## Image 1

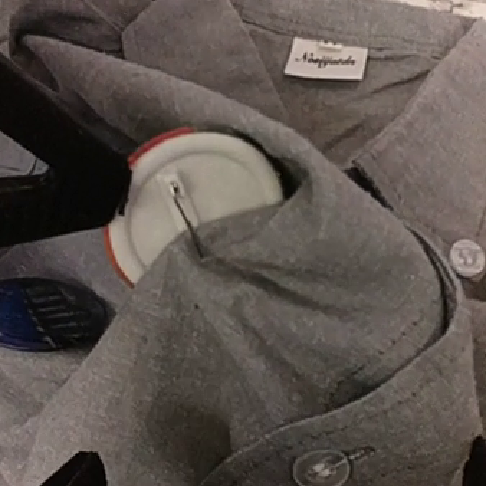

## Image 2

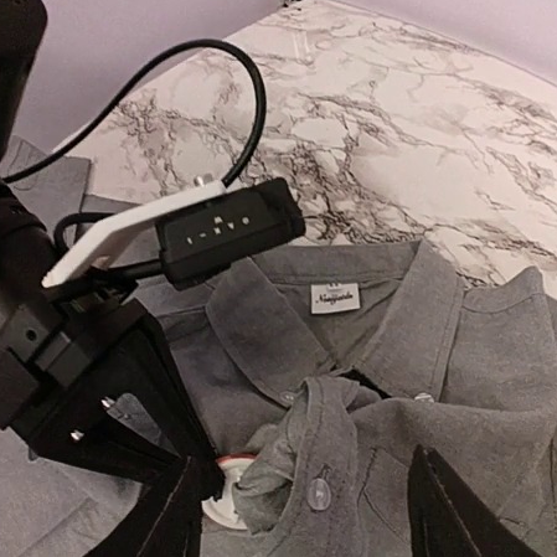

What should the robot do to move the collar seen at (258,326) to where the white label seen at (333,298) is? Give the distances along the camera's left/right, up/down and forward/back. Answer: right: 4.9cm; up: 1.7cm; forward: 1.8cm
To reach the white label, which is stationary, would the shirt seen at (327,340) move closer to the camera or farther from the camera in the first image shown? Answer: farther
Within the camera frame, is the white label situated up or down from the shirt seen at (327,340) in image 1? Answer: up
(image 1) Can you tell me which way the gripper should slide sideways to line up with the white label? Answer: right
